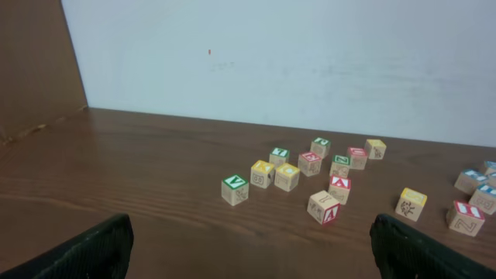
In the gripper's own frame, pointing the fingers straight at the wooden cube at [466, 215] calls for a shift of 29 cm right and 16 cm down.
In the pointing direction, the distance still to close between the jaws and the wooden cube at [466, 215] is 18 cm.
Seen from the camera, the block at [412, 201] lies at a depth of 35 cm.
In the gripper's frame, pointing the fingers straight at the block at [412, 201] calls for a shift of 23 cm right and 16 cm down.
